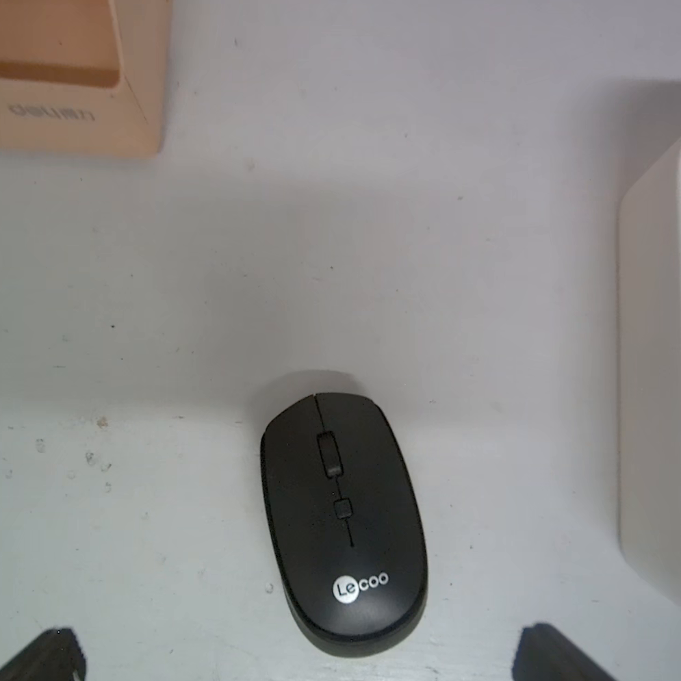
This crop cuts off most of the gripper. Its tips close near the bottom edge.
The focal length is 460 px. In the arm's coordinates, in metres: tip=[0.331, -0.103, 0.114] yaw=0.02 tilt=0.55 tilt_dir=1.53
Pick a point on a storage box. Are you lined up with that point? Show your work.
Storage box: pixel (32, 66)
Spot straight below the gripper: (294, 549)
Error right in the image ≈ -0.112 m
Error up in the image ≈ 0.189 m
Image right, in the arm's axes = (cos(yaw), sin(yaw)) = (cos(0.02), sin(0.02)) = (1.000, 0.020)
Image up, in the arm's axes = (-sin(yaw), cos(yaw)) = (-0.020, 1.000)
Move = error right × image right + error up × image up = -0.112 × (1.000, 0.020) + 0.189 × (-0.020, 1.000) = (-0.116, 0.187) m
Goal = tip + move = (0.331, -0.103) + (-0.116, 0.187) = (0.215, 0.084) m
Distance to move = √((-0.116)² + 0.187²) = 0.220 m
Lined up (within 0.02 m)? 0.220 ≥ 0.02, so no
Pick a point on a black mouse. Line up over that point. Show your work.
Black mouse: pixel (338, 491)
Spot straight below the gripper: (294, 549)
Error right in the image ≈ 0.016 m
Error up in the image ≈ 0.020 m
Image right, in the arm's axes = (cos(yaw), sin(yaw)) = (cos(0.02), sin(0.02)) = (1.000, 0.020)
Image up, in the arm's axes = (-sin(yaw), cos(yaw)) = (-0.020, 1.000)
Move = error right × image right + error up × image up = 0.016 × (1.000, 0.020) + 0.020 × (-0.020, 1.000) = (0.016, 0.020) m
Goal = tip + move = (0.331, -0.103) + (0.016, 0.020) = (0.347, -0.083) m
Distance to move = √(0.016² + 0.020²) = 0.026 m
Lined up before moving (within 0.02 m)? 0.026 ≥ 0.02, so no
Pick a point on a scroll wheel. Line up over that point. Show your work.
Scroll wheel: pixel (329, 451)
Spot straight below the gripper: (294, 549)
Error right in the image ≈ 0.014 m
Error up in the image ≈ 0.034 m
Image right, in the arm's axes = (cos(yaw), sin(yaw)) = (cos(0.02), sin(0.02)) = (1.000, 0.020)
Image up, in the arm's axes = (-sin(yaw), cos(yaw)) = (-0.020, 1.000)
Move = error right × image right + error up × image up = 0.014 × (1.000, 0.020) + 0.034 × (-0.020, 1.000) = (0.013, 0.034) m
Goal = tip + move = (0.331, -0.103) + (0.013, 0.034) = (0.344, -0.069) m
Distance to move = √(0.013² + 0.034²) = 0.036 m
Lined up before moving (within 0.02 m)? 0.036 ≥ 0.02, so no
